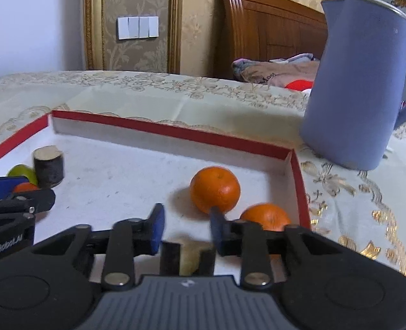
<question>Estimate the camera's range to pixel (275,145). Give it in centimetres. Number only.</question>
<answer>24.6</answer>
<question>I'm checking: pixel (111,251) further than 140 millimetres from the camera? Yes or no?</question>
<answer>no</answer>
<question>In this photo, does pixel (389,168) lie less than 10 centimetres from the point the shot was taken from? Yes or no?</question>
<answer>no</answer>
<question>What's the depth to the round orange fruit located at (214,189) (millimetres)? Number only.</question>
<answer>192</answer>
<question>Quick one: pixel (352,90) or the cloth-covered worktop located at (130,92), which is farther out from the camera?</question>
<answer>cloth-covered worktop located at (130,92)</answer>
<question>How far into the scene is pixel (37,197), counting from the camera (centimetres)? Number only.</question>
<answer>14.6</answer>
